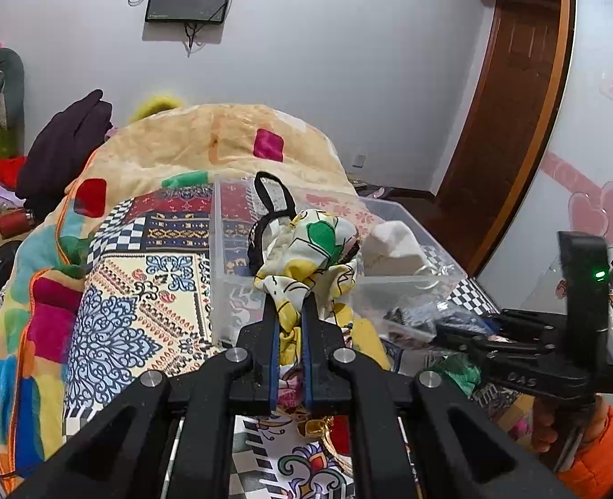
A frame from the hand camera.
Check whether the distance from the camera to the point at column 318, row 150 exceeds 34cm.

yes

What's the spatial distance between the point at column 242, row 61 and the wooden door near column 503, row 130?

182.1cm

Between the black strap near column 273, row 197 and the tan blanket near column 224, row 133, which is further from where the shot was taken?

the tan blanket

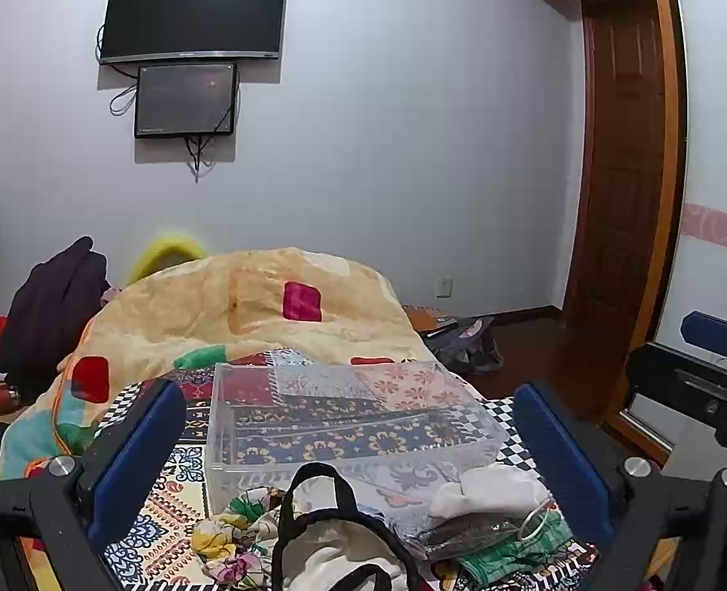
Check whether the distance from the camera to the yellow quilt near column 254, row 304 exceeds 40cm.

yes

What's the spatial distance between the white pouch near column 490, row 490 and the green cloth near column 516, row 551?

6.6cm

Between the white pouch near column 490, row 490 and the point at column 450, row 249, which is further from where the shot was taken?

the point at column 450, row 249

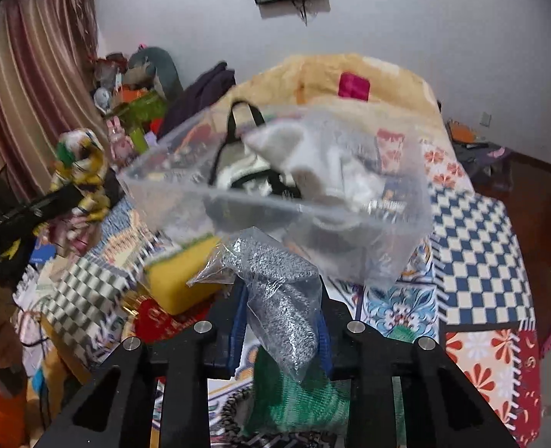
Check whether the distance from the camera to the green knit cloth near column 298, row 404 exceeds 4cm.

yes

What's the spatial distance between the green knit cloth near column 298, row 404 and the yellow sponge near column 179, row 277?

10.2cm

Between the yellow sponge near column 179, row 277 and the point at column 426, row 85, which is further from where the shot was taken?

the point at column 426, row 85

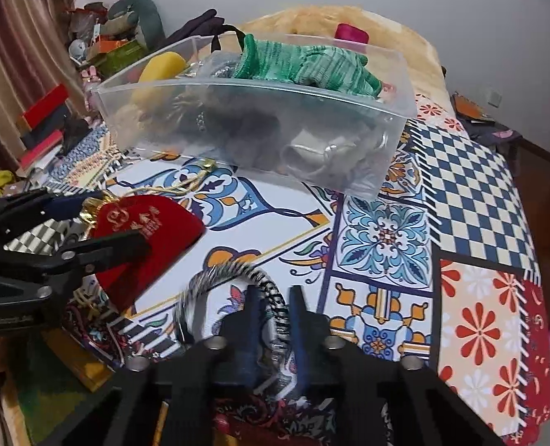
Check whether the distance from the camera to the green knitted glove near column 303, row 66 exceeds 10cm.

yes

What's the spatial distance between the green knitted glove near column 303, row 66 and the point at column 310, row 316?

14.2cm

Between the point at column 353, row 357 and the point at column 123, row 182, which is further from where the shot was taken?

the point at column 123, row 182

